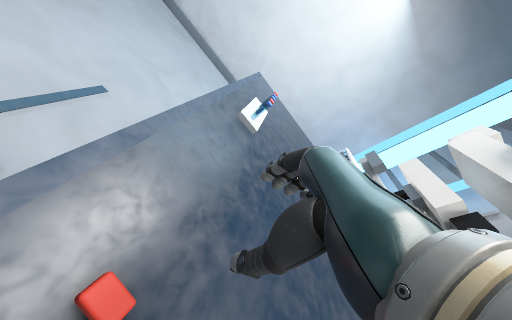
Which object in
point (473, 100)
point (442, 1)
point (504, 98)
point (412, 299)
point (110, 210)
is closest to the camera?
point (412, 299)

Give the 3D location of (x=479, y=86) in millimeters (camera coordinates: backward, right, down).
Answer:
(-2316, 2875, -945)

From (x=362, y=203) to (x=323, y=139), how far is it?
324.5cm

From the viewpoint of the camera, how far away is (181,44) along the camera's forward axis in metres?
2.309

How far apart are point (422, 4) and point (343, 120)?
4.921ft

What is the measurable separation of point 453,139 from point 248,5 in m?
2.721

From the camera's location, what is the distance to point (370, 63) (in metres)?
2.438

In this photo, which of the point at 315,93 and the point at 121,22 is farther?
the point at 315,93

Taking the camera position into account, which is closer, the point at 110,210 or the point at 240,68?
the point at 110,210

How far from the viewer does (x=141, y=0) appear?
2.092m

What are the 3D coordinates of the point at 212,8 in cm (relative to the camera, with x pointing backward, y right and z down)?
(-251.0, -60.7, -211.3)

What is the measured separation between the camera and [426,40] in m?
2.208

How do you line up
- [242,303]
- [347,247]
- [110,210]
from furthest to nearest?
[242,303] > [110,210] > [347,247]

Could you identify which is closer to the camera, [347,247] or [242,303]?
[347,247]

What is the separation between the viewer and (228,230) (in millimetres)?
399

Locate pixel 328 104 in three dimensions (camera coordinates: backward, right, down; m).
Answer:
(-2.805, 1.130, -0.865)

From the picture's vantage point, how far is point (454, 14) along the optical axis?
6.731 ft

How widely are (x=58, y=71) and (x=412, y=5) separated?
133.22 inches

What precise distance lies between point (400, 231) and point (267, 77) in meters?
3.037

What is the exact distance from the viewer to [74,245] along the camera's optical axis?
212mm

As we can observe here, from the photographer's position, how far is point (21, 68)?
2.984 ft

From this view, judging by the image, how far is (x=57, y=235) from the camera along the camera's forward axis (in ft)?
0.676

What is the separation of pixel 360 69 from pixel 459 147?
2199 mm
